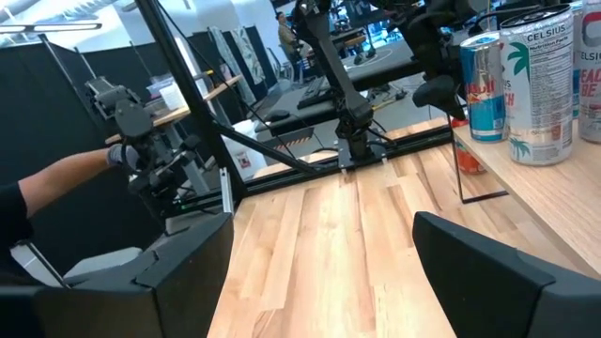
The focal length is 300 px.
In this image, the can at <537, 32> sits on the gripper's right.
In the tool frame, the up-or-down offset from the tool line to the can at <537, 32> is 3.1 in up.
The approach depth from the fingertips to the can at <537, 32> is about 8.1 in.
